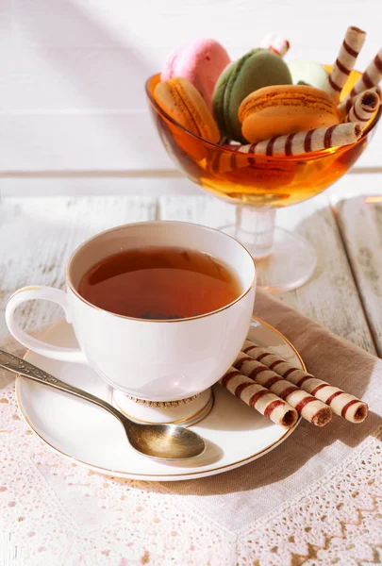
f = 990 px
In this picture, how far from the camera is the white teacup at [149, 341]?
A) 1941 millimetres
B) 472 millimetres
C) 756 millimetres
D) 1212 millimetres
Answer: B
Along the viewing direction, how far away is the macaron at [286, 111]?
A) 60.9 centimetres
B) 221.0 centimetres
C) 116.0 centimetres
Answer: A
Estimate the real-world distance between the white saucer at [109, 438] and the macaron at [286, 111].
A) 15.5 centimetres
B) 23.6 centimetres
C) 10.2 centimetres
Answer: B
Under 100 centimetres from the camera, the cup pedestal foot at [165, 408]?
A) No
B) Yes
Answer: B
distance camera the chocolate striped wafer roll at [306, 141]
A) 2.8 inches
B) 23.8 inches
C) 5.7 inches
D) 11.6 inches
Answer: B
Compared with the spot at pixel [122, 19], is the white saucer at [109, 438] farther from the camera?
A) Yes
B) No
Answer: B
